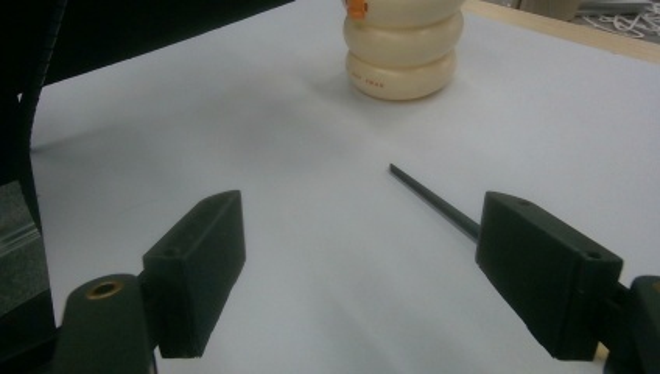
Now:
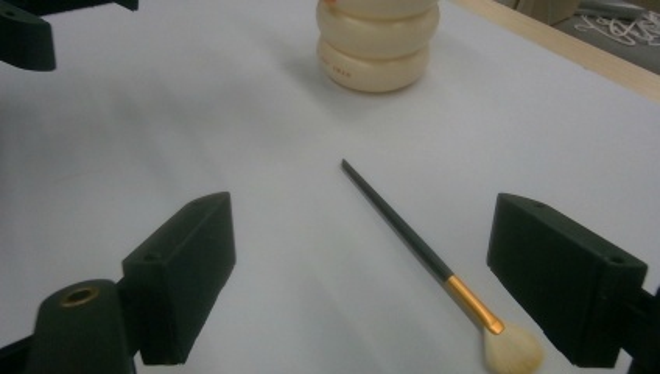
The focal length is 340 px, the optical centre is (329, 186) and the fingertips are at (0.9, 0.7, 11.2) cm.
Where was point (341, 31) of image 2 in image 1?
[370, 44]
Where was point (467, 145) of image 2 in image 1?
[510, 139]
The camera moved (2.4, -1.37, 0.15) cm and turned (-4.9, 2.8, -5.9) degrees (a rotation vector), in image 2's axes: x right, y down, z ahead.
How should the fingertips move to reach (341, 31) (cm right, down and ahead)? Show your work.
Match in image 1: (370, 44)
Lens distortion: small
Without the rotation = (370, 44) rotated by (4.9, -2.8, 5.9) degrees = (371, 14)
Shift in x = 371 − 341 = 30 px
Pixels from centre = 371 − 329 = 42 px
Depth = (focal length × move right − pixels from centre × move ahead) / shift = (340 × 2.4 − 42 × 0.15) / 30 = (816 − 6.3) / 30 = 809.7 / 30 = 27.0 cm
Right of the camera = (x − centre x) × depth / focal length = (341 − 329) × 27.0 / 340 = 1.0 cm
Down from the camera = (y − centre y) × depth / focal length = (31 − 186) × 27.0 / 340 = -12.3 cm
Offset = (right, down, depth) − fingertips = (1.0, -12.3, 27.0) − (0.9, 0.7, 11.2) = (0.1, -13.0, 15.8) cm
Between the fingers? no
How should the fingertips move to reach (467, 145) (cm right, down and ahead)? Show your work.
Match in image 1: (510, 139)
Lens distortion: small
Without the rotation = (510, 139) rotated by (4.9, -2.8, 5.9) degrees = (497, 128)
Shift in x = 497 − 467 = 30 px
Pixels from centre = 497 − 329 = 168 px
Depth = (focal length × move right − pixels from centre × move ahead) / shift = (340 × 2.4 − 168 × 0.15) / 30 = (816 − 25.2) / 30 = 790.8 / 30 = 26.4 cm
Right of the camera = (x − centre x) × depth / focal length = (467 − 329) × 26.4 / 340 = 10.7 cm
Down from the camera = (y − centre y) × depth / focal length = (145 − 186) × 26.4 / 340 = -3.2 cm
Offset = (right, down, depth) − fingertips = (10.7, -3.2, 26.4) − (0.9, 0.7, 11.2) = (9.8, -3.9, 15.2) cm
Between the fingers? no
